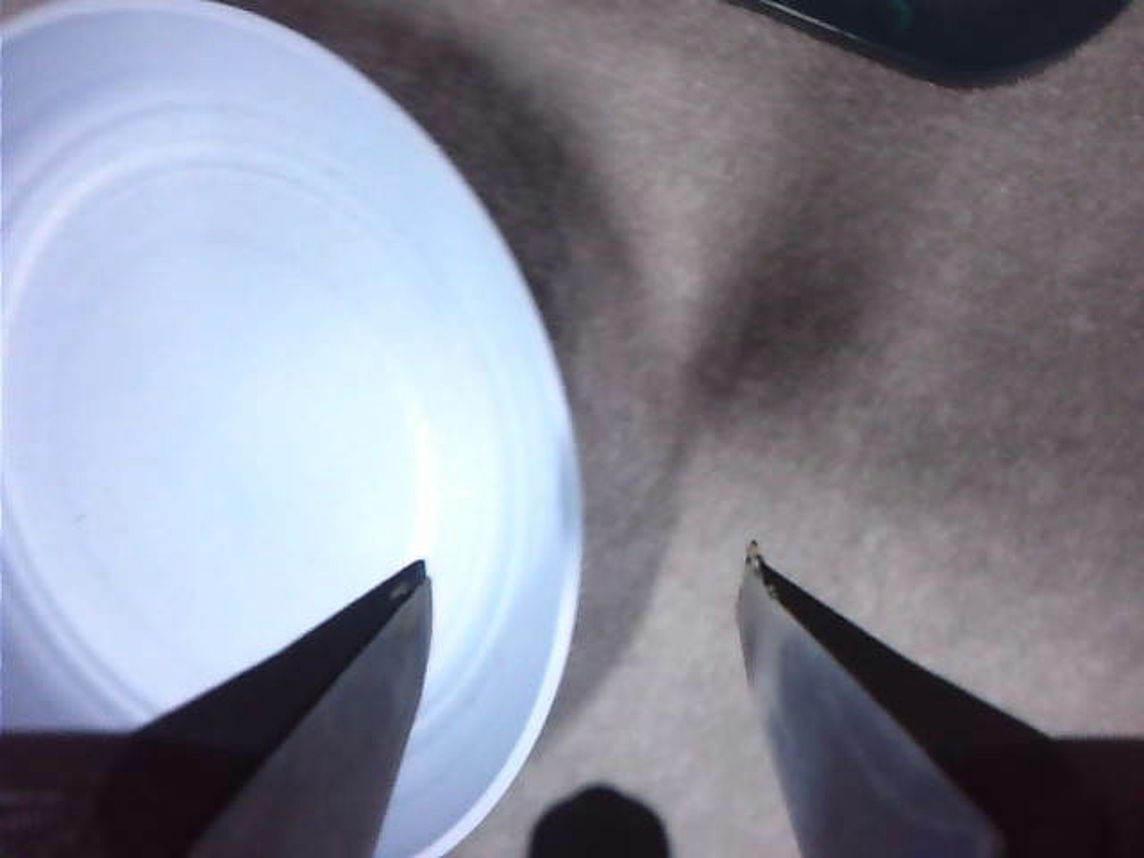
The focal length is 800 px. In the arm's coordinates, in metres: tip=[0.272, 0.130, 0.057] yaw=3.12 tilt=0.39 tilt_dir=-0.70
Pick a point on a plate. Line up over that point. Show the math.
Plate: pixel (283, 392)
Where the gripper would land: (661, 539)
Gap right in the image ≈ -0.091 m
Gap up in the image ≈ 0.028 m
Image right, in the arm's axes = (cos(yaw), sin(yaw)) = (cos(3.12), sin(3.12)) = (-1.000, 0.022)
Image up, in the arm's axes = (-sin(yaw), cos(yaw)) = (-0.022, -1.000)
Move = gap right · image right + gap up · image up = -0.091 · (-1.000, 0.022) + 0.028 · (-0.022, -1.000) = (0.090, -0.030) m
New position = tip + move = (0.272, 0.130) + (0.090, -0.030) = (0.362, 0.100) m
Distance to move = √(0.090² + (-0.030)²) = 0.095 m
Already lined up (within 0.02 m)? 0.095 ≥ 0.02, so no
